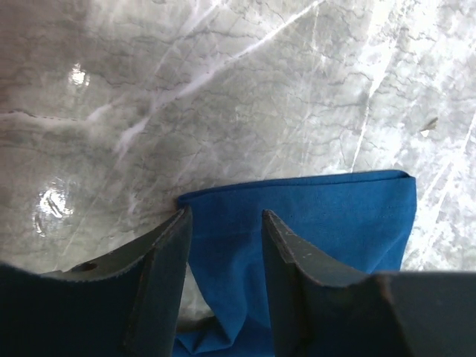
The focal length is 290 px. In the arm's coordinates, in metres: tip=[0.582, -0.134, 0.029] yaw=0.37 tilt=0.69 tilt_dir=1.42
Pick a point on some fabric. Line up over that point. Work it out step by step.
Fabric: at (355, 216)
Where the gripper would land: (219, 208)
Gap right in the picture ≈ 0.093 m
Gap up in the picture ≈ -0.017 m
Picture right, in the arm's axes = (cos(yaw), sin(yaw)) = (cos(0.37), sin(0.37)) = (0.932, 0.362)
Picture up, in the arm's axes = (-sin(yaw), cos(yaw)) = (-0.362, 0.932)
Move = gap right * picture right + gap up * picture up = 0.093 * (0.932, 0.362) + (-0.017) * (-0.362, 0.932) = (0.093, 0.018) m
Target = tip + move = (0.582, -0.134) + (0.093, 0.018) = (0.675, -0.116) m
Length of the move = sqrt(0.093^2 + 0.018^2) = 0.095 m
Lined up already (within 0.02 m)? 0.095 >= 0.02, so no
